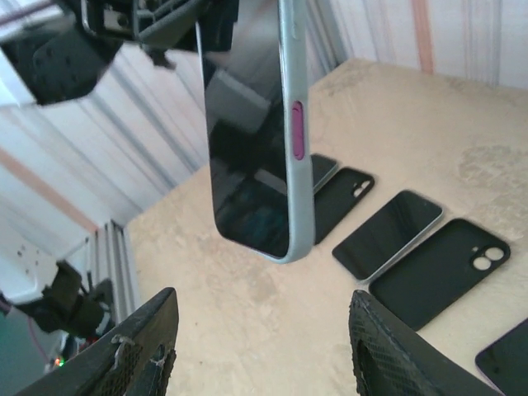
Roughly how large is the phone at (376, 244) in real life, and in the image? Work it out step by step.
True size ≈ 14.3 cm
Endpoints: (348, 269), (428, 200)
Size in pixels = √((428 − 348)² + (269 − 200)²) = 106 px
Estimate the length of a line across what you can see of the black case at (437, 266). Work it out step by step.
True size ≈ 7.3 cm
Endpoints: (420, 245), (461, 296)
Size in pixels = √((461 − 420)² + (296 − 245)²) = 65 px
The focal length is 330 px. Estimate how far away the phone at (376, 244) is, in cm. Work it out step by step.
Distance = focal length × true size / size in pixels = 330 × 14.3 / 106 = 44.5 cm
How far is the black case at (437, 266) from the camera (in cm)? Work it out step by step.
Distance = focal length × true size / size in pixels = 330 × 7.3 / 65 = 37.1 cm
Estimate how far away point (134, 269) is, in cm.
65.4
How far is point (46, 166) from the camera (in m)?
0.721
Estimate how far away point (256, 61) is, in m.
0.130
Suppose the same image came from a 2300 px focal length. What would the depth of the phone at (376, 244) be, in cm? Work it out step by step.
Distance = focal length × true size / size in pixels = 2300 × 14.3 / 106 = 310.3 cm
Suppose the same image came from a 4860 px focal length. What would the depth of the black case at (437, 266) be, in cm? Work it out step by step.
Distance = focal length × true size / size in pixels = 4860 × 7.3 / 65 = 545.8 cm
